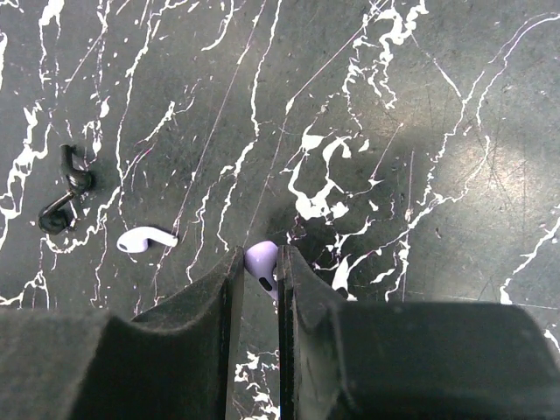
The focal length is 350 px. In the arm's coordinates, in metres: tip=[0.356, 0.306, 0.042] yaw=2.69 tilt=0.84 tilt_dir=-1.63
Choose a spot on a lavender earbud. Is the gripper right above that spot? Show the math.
Lavender earbud: pixel (262, 264)
Where the gripper would land: (261, 252)
Offset right in the image ~ 0.003 m
Offset up in the image ~ -0.004 m
Image right, in the arm's axes = (cos(yaw), sin(yaw)) = (cos(2.69), sin(2.69)) = (-0.900, 0.436)
Image up, in the arm's axes = (-sin(yaw), cos(yaw)) = (-0.436, -0.900)
Move = offset right * image right + offset up * image up = 0.003 * (-0.900, 0.436) + (-0.004) * (-0.436, -0.900) = (-0.001, 0.005) m
New position = tip + move = (0.356, 0.306) + (-0.001, 0.005) = (0.355, 0.311) m
Length of the move = sqrt((-0.001)**2 + 0.005**2) = 0.005 m
Lined up (within 0.02 m)? 0.005 < 0.02, so yes
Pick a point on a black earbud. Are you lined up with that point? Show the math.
Black earbud: pixel (79, 180)
Where the gripper would land: (261, 252)
Offset right in the image ~ -0.123 m
Offset up in the image ~ 0.029 m
Image right, in the arm's axes = (cos(yaw), sin(yaw)) = (cos(2.69), sin(2.69)) = (-0.900, 0.436)
Image up, in the arm's axes = (-sin(yaw), cos(yaw)) = (-0.436, -0.900)
Move = offset right * image right + offset up * image up = -0.123 * (-0.900, 0.436) + 0.029 * (-0.436, -0.900) = (0.098, -0.080) m
New position = tip + move = (0.356, 0.306) + (0.098, -0.080) = (0.454, 0.226) m
Length of the move = sqrt(0.098**2 + (-0.080)**2) = 0.127 m
Lined up (within 0.02 m)? 0.127 >= 0.02, so no
